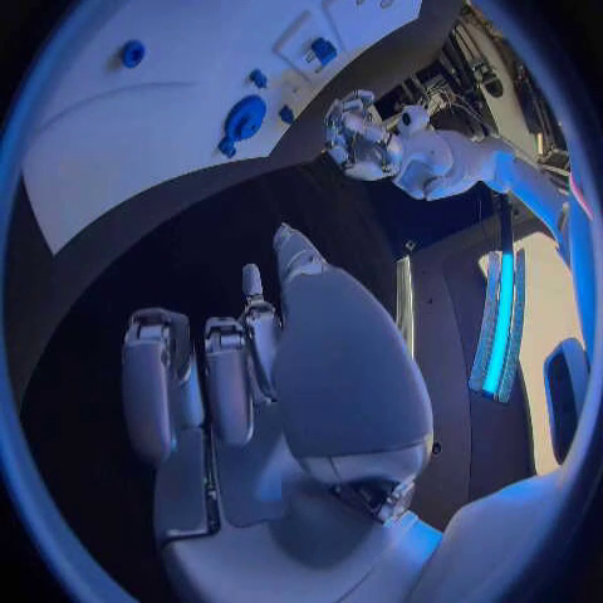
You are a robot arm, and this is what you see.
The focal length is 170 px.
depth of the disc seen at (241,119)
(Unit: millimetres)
I'd estimate 158 millimetres.
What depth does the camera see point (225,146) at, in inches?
7.2 inches, roughly.
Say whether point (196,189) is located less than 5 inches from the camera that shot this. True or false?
False.
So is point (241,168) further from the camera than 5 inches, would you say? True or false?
True.
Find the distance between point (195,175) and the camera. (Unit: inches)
I'd estimate 8.1 inches.
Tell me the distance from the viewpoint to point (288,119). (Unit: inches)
Its depth is about 8.3 inches.
